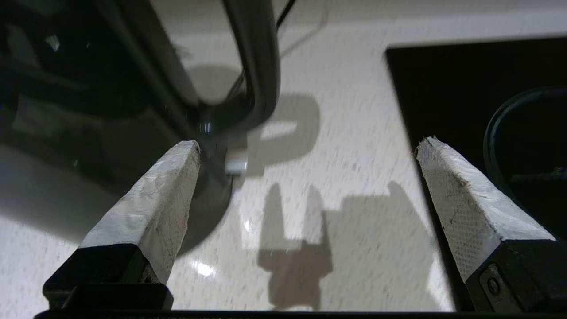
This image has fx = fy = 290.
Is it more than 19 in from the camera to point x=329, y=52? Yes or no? no
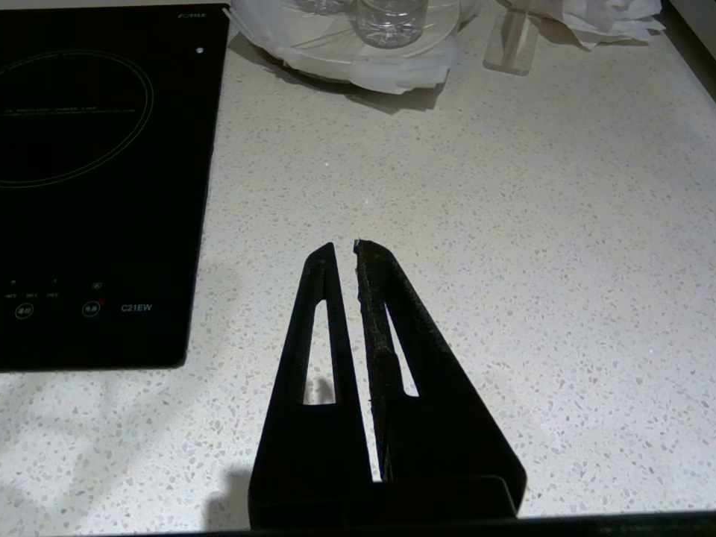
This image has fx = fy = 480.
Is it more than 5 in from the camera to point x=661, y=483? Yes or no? yes
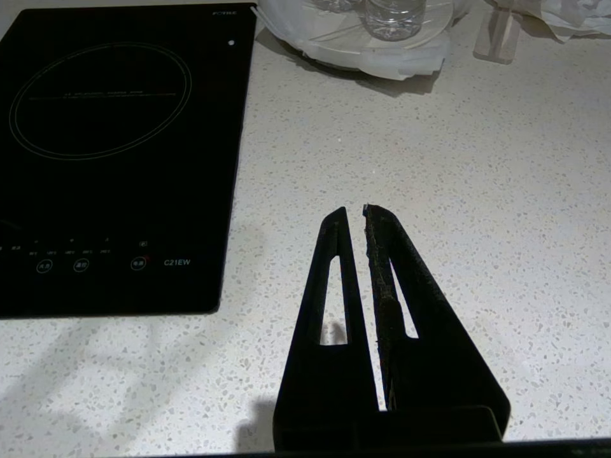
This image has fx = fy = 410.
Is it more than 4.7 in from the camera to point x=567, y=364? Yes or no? yes
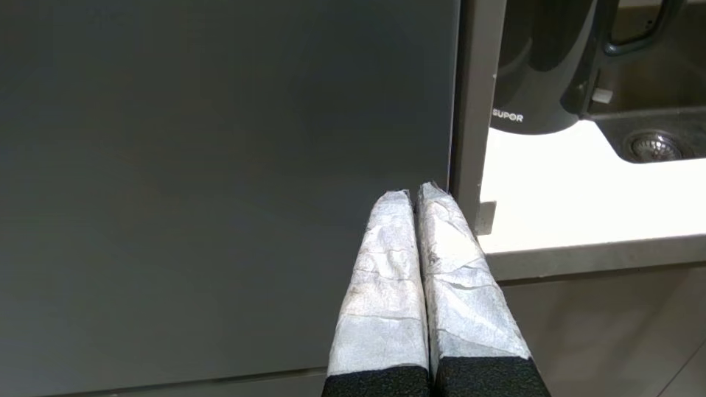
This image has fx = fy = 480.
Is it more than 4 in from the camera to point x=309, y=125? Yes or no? yes
